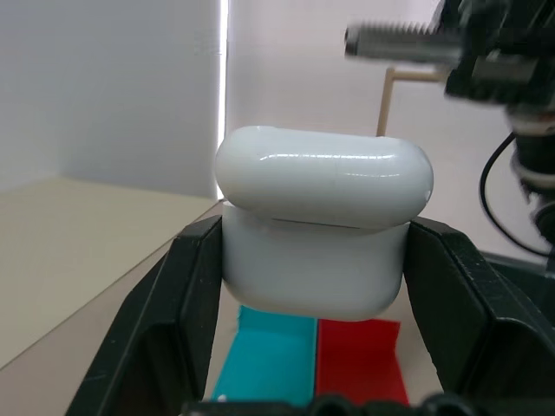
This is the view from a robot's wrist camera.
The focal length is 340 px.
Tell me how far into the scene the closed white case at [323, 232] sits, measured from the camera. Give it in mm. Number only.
87
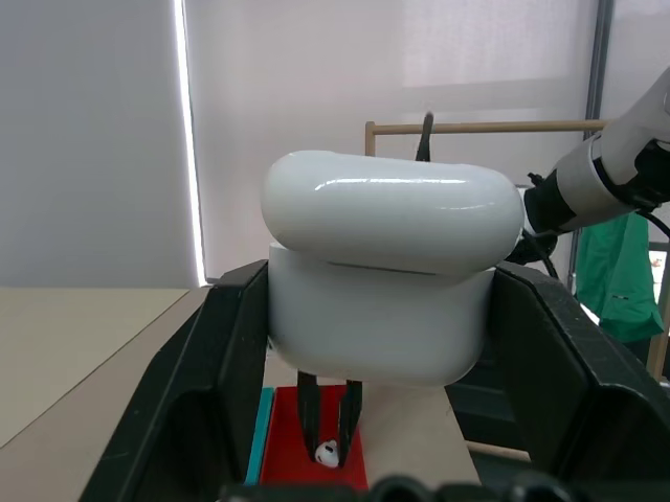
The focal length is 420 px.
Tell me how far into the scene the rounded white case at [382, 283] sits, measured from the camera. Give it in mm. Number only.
90
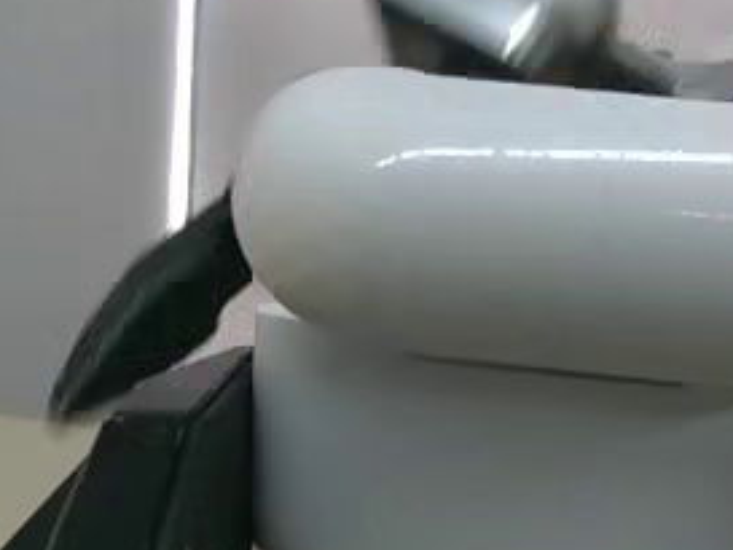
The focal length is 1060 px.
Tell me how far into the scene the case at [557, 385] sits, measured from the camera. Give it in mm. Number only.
86
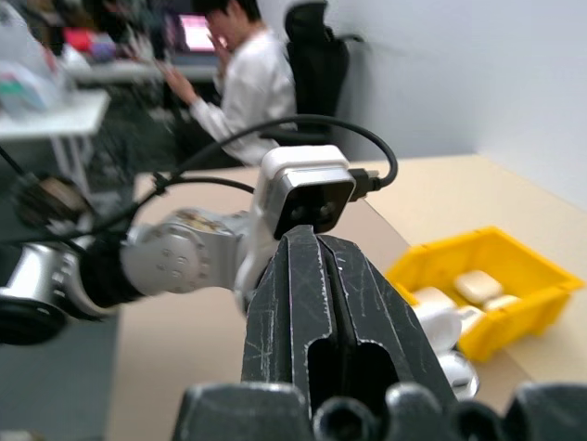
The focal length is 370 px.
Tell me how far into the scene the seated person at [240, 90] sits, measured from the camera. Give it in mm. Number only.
1197
